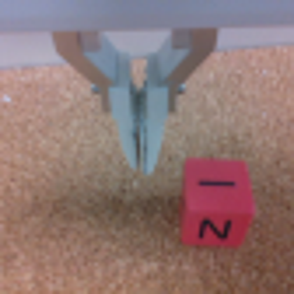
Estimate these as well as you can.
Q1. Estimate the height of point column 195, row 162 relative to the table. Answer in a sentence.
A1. Relative to the table, the height of point column 195, row 162 is 0.032 m.

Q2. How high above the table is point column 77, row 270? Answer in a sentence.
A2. Relative to the table, the height of point column 77, row 270 is 0.000 m.

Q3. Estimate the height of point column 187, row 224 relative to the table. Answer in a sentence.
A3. Relative to the table, the height of point column 187, row 224 is 0.021 m.

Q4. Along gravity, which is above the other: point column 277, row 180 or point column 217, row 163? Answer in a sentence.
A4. The one that's higher is point column 217, row 163.

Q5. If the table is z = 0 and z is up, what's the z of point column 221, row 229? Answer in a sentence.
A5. Measured up from the table, point column 221, row 229 is at 0.019 m.

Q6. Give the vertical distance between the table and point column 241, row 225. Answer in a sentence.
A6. Point column 241, row 225 is 0.023 m above the table.

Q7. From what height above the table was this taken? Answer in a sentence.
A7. The lens's height over the table is 0.194 m.

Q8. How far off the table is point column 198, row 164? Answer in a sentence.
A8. Measured up from the table, point column 198, row 164 is at 0.032 m.

